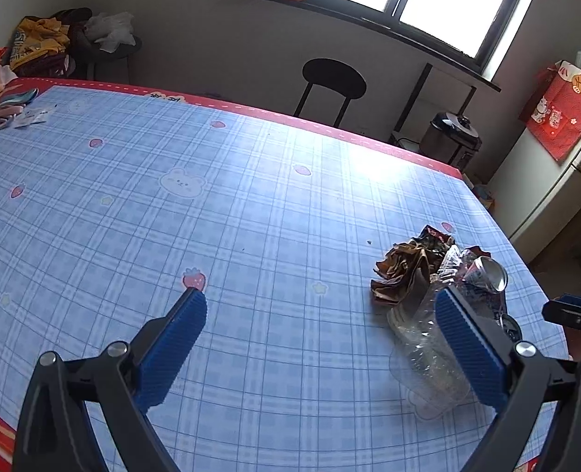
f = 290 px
Q: Distance from camera: which is greater, the table at pixel [146, 210] or the black stool at pixel [333, 76]? Answer in a sentence.
A: Between the table at pixel [146, 210] and the black stool at pixel [333, 76], the more distant from the lens is the black stool.
Q: Who's closer to the camera, the blue checked tablecloth at pixel [181, 215] or the surface at [526, 253]? Answer in a sentence.
A: Checking the blue checked tablecloth at pixel [181, 215] against the surface at [526, 253], the one with less depth is the blue checked tablecloth at pixel [181, 215].
Q: So how far away from us is the surface at [263, 151] in this picture? Answer in a sentence.
A: The distance between the camera and the surface at [263, 151] comes out to 46.0 centimetres.
Q: How far away does the surface at [380, 449] sit from the point where this was shot? Answer in a sentence.
A: The photo places the surface at [380, 449] at a depth of 20.4 centimetres.
Q: If I'm looking through this camera, how far away is the surface at [434, 14]? Answer in a sentence.
A: Looking through the camera, the surface at [434, 14] is about 102.5 centimetres away.
